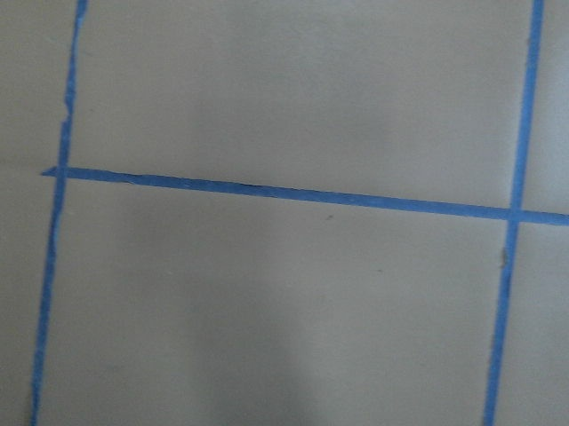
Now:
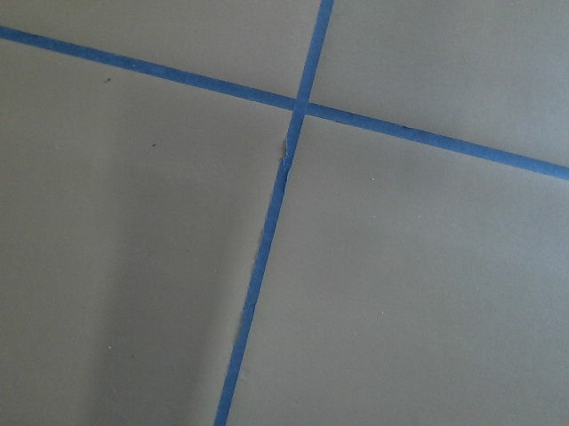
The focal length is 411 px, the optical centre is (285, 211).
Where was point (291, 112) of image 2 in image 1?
[506, 221]
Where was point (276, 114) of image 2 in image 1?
[492, 225]
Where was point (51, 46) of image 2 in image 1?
[273, 193]
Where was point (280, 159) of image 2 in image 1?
[502, 267]
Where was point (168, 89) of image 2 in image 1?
[388, 217]
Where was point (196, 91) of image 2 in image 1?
[414, 215]
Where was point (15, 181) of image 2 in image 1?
[255, 322]
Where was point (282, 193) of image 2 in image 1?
[507, 298]
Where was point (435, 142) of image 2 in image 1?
out of view
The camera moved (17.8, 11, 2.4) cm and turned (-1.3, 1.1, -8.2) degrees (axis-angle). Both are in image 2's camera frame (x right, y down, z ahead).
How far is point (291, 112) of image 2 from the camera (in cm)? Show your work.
In image 1: (506, 221)
Lens distortion: small
Corrected for the turn = (506, 221) rotated by (1.3, -1.1, 8.2) degrees = (493, 242)
Shift in x = 493 - 291 = 202 px
Pixels from centre = 493 - 285 = 208 px
Depth = (focal length × move right - pixels from centre × move ahead) / shift = (411 × 17.8 - 208 × 2.4) / 202 = (7315.8 - 499.2) / 202 = 6816.6 / 202 = 33.7 cm
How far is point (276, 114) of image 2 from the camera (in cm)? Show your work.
In image 1: (492, 225)
Lens distortion: small
Corrected for the turn = (492, 225) rotated by (1.3, -1.1, 8.2) degrees = (479, 244)
Shift in x = 479 - 276 = 203 px
Pixels from centre = 479 - 285 = 194 px
Depth = (focal length × move right - pixels from centre × move ahead) / shift = (411 × 17.8 - 194 × 2.4) / 203 = (7315.8 - 465.6) / 203 = 6850.2 / 203 = 33.7 cm
